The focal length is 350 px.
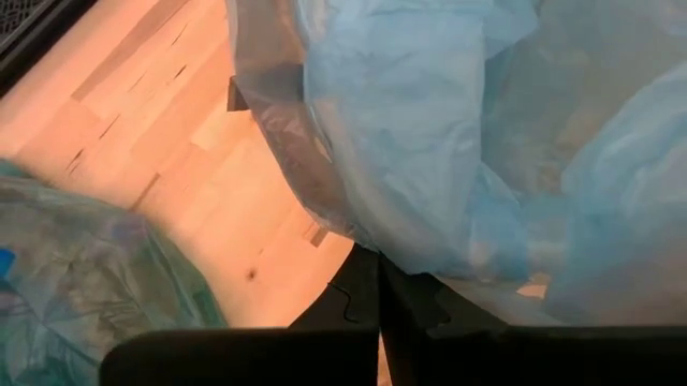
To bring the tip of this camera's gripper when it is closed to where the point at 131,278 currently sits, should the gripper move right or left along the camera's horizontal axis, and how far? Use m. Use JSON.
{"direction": "left", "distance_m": 0.179}

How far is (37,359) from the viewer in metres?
0.239

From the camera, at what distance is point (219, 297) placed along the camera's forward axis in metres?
0.340

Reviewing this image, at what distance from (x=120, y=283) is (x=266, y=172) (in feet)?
0.535

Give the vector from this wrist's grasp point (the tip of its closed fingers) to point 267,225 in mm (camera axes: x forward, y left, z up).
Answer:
(246, 90, -11)

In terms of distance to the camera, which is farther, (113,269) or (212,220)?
(212,220)

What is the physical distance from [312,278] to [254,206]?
9.4cm

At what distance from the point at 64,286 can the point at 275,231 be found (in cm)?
17.2

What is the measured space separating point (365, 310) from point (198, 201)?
1.085 ft

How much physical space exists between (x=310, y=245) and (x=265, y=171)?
9.1 centimetres

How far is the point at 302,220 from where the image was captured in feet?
1.180

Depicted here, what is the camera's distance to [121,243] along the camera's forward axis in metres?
0.291

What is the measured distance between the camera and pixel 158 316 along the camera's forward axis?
0.269m

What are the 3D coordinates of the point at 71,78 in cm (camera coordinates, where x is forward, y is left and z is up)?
(36.7, 29.3, 12.6)

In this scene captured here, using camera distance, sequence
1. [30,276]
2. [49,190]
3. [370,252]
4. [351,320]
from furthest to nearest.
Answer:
[49,190], [30,276], [370,252], [351,320]

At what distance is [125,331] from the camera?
25.6 cm

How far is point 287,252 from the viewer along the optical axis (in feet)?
1.157

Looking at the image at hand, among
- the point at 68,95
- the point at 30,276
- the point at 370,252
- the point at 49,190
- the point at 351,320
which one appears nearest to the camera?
the point at 351,320

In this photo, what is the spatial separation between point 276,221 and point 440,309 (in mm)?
307

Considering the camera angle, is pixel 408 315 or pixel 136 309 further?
pixel 136 309

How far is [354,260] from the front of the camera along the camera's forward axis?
8.9 centimetres

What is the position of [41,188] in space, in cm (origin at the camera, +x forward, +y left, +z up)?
(30.2, 26.8, 0.7)

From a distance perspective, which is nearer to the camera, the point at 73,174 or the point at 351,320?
the point at 351,320

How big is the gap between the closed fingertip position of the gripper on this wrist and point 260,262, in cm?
26.2

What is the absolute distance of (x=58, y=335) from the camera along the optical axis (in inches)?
9.44

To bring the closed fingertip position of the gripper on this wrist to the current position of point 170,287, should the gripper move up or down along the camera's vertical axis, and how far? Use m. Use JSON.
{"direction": "down", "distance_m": 0.057}

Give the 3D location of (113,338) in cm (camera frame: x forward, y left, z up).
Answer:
(25.1, 17.0, -10.4)
